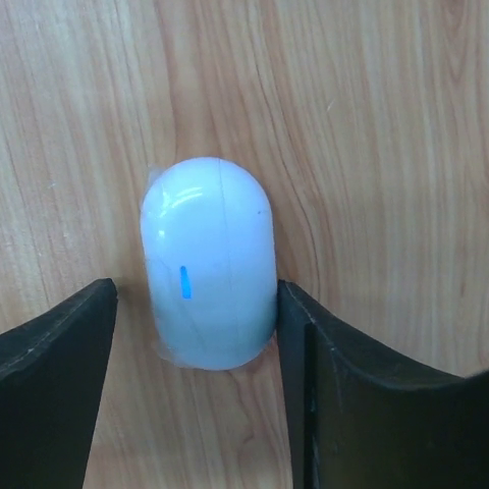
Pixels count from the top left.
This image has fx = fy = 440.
How far off is the white oval charging case from whoever took this picture?
Answer: 122 mm
How much jaw opening does the white oval charging case require?
Answer: 38 mm
What is the real-world size of the white oval charging case at its longest?
Answer: 65 mm
